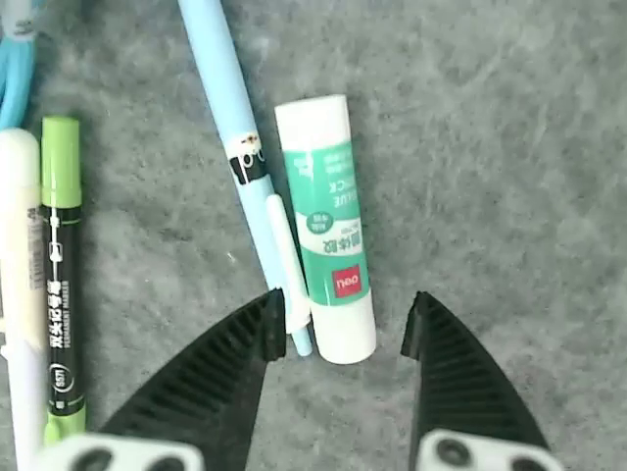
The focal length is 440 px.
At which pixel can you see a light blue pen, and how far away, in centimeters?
(229,118), 12.7 centimeters

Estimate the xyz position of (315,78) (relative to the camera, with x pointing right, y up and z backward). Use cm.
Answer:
(-0.2, 4.6, -12.9)

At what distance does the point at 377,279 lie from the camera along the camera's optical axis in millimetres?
149

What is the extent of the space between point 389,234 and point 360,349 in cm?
3.9

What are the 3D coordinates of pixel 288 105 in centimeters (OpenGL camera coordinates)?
(-0.9, 3.6, -12.2)

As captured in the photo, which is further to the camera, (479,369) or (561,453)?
(561,453)

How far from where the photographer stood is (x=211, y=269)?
5.80 inches

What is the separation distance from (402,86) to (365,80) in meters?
0.011

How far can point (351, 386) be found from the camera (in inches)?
6.37

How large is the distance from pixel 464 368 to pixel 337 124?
71mm

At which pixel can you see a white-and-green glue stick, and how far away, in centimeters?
(327, 226), 13.0 centimeters

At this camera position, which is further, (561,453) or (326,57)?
(561,453)

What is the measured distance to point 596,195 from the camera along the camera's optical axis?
141 mm

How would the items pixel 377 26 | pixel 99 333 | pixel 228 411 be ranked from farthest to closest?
pixel 99 333 → pixel 377 26 → pixel 228 411

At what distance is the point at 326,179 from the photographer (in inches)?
4.96

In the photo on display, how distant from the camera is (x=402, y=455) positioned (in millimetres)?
172

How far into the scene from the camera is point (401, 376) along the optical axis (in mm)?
160

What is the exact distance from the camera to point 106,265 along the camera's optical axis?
5.78 inches

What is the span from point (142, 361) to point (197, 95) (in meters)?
0.095
